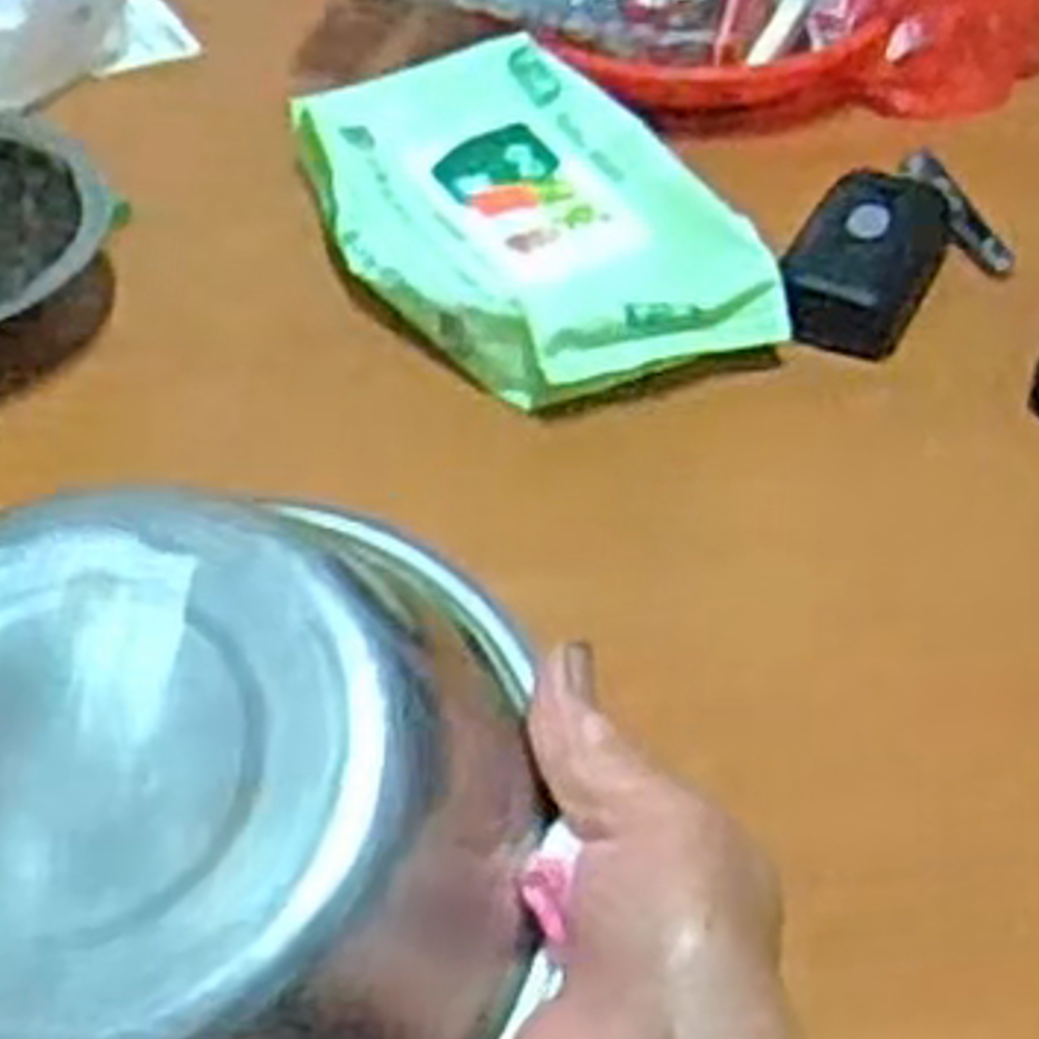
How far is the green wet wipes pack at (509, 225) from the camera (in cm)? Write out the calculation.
Opposite edges: (294, 100), (790, 340)
Actual size ≈ 20.9 cm
Size in the image = √((790 − 294)² + (340 − 100)²) = 551 px
Focal length ≈ 2040 px
Distance = focal length × actual size / size in the image = 2040 × 20.9 / 551 = 77.4 cm
